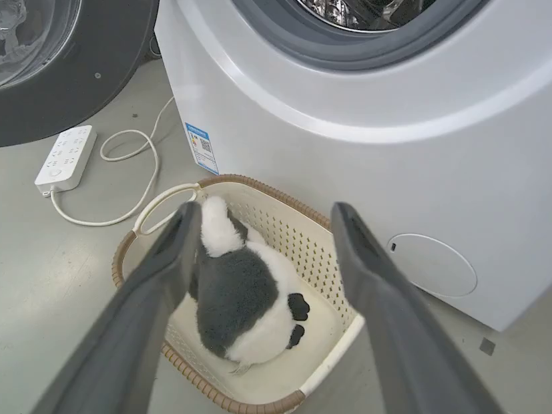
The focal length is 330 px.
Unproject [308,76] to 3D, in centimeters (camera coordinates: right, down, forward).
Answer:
(3.9, -16.0, 39.4)

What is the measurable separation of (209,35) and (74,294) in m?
0.480

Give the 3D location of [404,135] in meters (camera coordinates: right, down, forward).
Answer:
(0.135, -0.076, 0.349)

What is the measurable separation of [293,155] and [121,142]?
0.585m

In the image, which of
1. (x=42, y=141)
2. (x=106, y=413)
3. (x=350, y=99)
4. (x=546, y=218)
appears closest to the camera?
(x=106, y=413)

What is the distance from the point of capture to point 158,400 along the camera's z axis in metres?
0.434

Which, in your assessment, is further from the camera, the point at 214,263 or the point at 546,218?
the point at 214,263

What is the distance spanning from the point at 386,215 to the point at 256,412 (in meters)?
0.273

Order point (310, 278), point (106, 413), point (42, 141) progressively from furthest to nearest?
point (42, 141), point (310, 278), point (106, 413)

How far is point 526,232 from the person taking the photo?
0.325 meters

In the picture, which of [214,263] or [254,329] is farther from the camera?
[214,263]

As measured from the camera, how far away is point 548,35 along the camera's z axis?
0.233 metres

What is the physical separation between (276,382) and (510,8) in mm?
450

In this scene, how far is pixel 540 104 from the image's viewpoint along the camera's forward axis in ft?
0.819

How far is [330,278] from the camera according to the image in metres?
0.464

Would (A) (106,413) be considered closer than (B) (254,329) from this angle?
Yes

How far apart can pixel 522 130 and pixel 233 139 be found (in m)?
0.395

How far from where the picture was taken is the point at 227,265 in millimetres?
426

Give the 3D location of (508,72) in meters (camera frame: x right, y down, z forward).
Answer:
(0.187, -0.109, 0.264)

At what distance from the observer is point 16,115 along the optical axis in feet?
1.314

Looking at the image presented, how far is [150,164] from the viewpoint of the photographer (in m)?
0.771

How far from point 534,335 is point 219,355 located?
0.432m

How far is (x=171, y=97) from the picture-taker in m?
0.994
